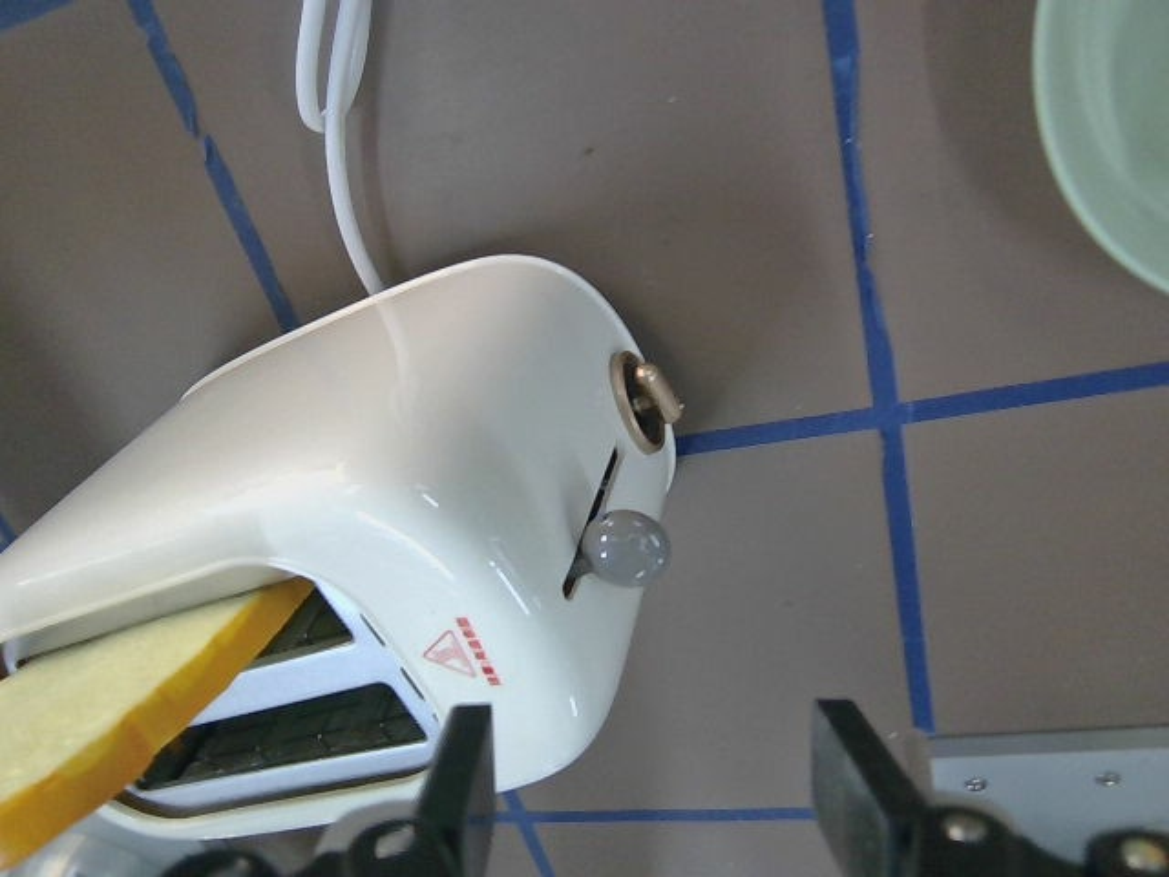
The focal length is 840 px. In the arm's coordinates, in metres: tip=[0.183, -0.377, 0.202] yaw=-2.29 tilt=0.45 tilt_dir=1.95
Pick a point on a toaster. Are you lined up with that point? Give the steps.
Toaster: pixel (415, 452)
Where the gripper would land: (726, 344)
Gap right in the image ≈ -0.075 m
Gap up in the image ≈ 0.018 m, ignoring height (the point only appears below the landing spot because of the viewpoint)
Image right, in the arm's axes = (cos(yaw), sin(yaw)) = (cos(-2.29), sin(-2.29)) = (-0.659, -0.752)
Image up, in the arm's axes = (-sin(yaw), cos(yaw)) = (0.752, -0.659)
Move = gap right × image right + gap up × image up = -0.075 × (-0.659, -0.752) + 0.018 × (0.752, -0.659) = (0.063, 0.045) m
New position = tip + move = (0.183, -0.377) + (0.063, 0.045) = (0.246, -0.332) m
Distance to move = √(0.063² + 0.045²) = 0.077 m
Lined up (within 0.02 m)? 0.077 ≥ 0.02, so no
